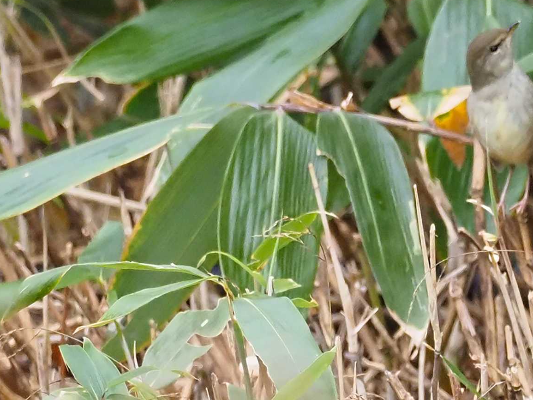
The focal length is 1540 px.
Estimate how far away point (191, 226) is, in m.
0.72
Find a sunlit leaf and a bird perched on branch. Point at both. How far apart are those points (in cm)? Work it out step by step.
Sunlit leaf: at (380, 209), depth: about 71.1 cm
Bird perched on branch: at (506, 106), depth: about 81.5 cm
Gap across the image: about 7.9 cm
Depth gap = 81.5 - 71.1 = 10.4 cm
Distance = sqrt(gap across the image^2 + depth gap^2) = sqrt(7.9^2 + 10.4^2) = 13.1 cm
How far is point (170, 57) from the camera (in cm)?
77.3
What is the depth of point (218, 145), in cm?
72.2
